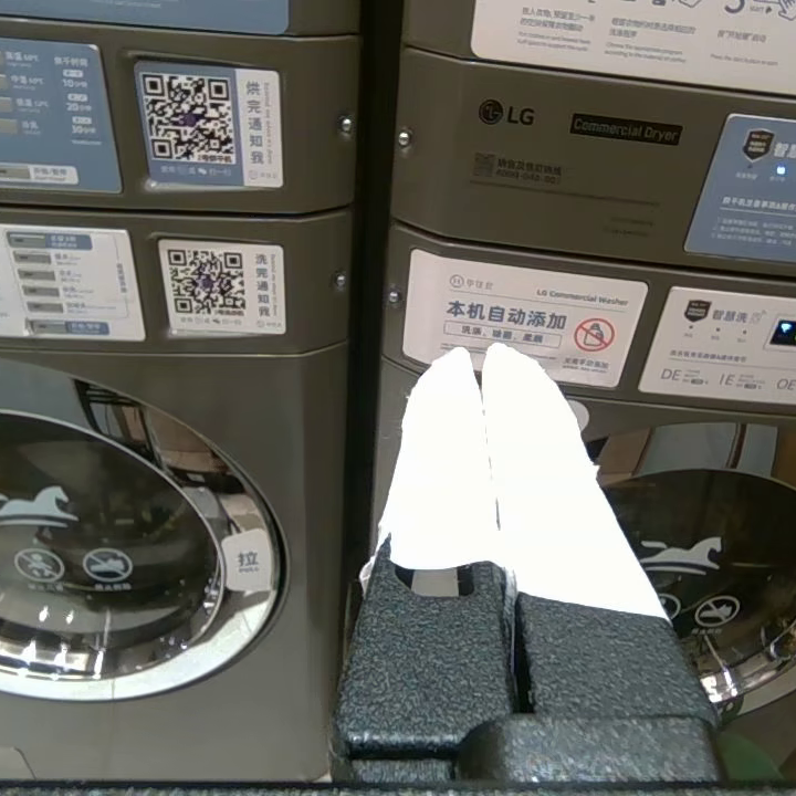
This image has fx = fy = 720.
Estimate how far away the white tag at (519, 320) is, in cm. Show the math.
Physical size ≈ 18.8 cm
Endpoints: (407, 304), (633, 337)
Size in pixels = √((633 - 407)² + (337 - 304)²) = 228 px
Depth = focal length · physical size / size in pixels = 720 · 18.8 / 228 = 59.4 cm
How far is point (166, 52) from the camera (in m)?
0.485
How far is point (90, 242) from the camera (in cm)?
56.4
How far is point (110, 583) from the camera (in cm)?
83.1
